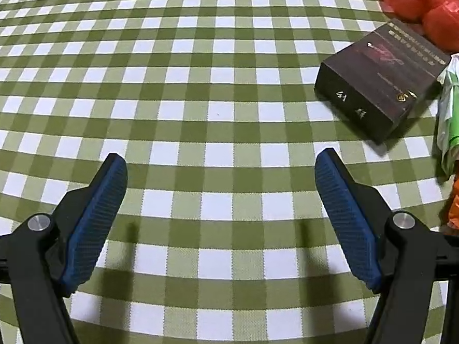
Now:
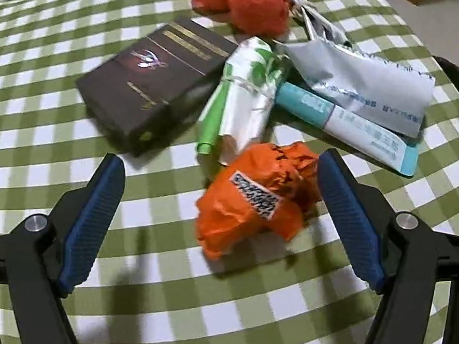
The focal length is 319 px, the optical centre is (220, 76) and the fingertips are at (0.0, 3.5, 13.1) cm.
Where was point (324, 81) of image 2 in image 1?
out of view
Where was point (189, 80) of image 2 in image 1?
[426, 80]
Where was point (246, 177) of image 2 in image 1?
out of view
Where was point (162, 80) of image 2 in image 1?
[403, 76]
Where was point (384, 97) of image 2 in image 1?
out of view
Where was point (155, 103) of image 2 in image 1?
[408, 96]
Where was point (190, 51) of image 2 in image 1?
[416, 54]
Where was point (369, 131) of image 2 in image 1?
out of view
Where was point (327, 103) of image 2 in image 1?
out of view
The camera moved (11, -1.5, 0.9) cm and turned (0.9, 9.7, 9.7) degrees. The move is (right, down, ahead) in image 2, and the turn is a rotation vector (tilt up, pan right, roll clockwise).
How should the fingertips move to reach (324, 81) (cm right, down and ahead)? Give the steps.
Match in image 1: out of view, so can't triangulate
Estimated depth ≈ 17.8 cm
Right of the camera ≈ 6.0 cm
Down from the camera ≈ 0.3 cm
Offset = (right, down, depth) − fingertips = (6.0, 0.3, 17.8) − (0.0, 3.5, 13.1) = (6.0, -3.2, 4.7) cm
Between the fingers? no
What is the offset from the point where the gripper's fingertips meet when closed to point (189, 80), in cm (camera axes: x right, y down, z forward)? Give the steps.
Match in image 1: (426, 80)
Lens distortion: too large to triangulate
Estimated depth ≈ 17.0 cm
Right of the camera = (x − centre x) × depth ÷ focal length = (189 − 220) × 17.0 ÷ 319 = -1.7 cm
Down from the camera = (y − centre y) × depth ÷ focal length = (80 − 76) × 17.0 ÷ 319 = 0.2 cm
Offset = (right, down, depth) − fingertips = (-1.7, 0.2, 17.0) − (0.0, 3.5, 13.1) = (-1.7, -3.3, 3.9) cm
Between the fingers? no
